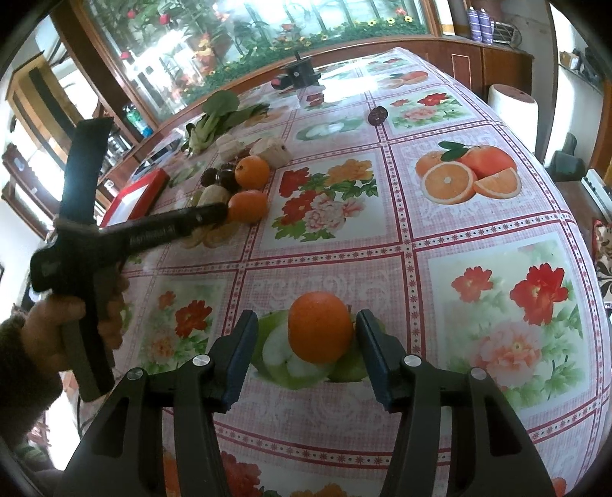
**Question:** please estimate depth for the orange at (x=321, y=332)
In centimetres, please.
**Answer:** 10.4 cm.

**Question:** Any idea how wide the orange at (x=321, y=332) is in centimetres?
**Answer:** 3.1 cm.

